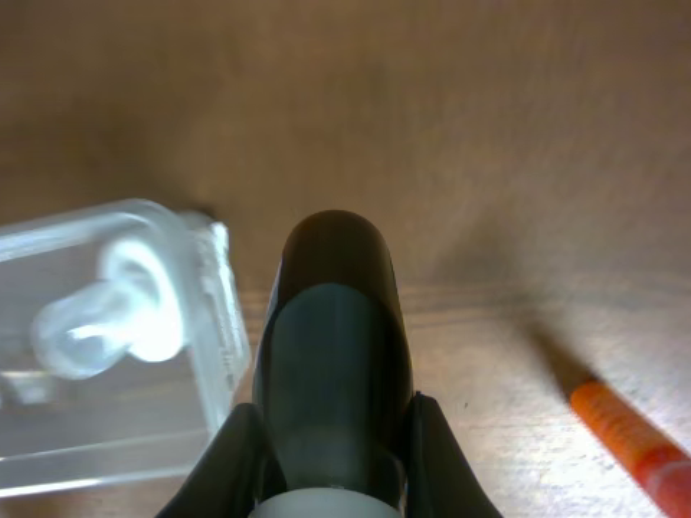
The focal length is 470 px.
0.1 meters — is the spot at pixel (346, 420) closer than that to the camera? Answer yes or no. Yes.
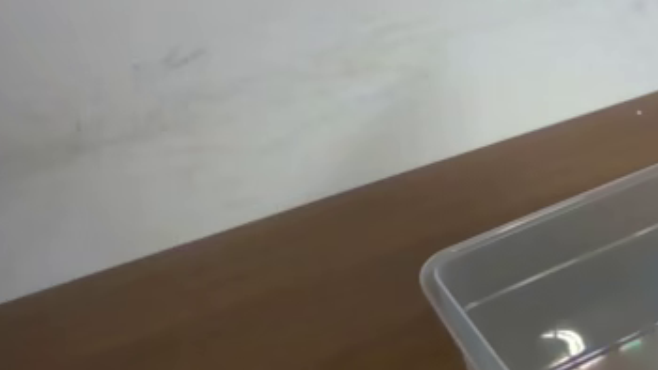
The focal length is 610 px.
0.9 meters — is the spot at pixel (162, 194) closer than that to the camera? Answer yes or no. Yes.
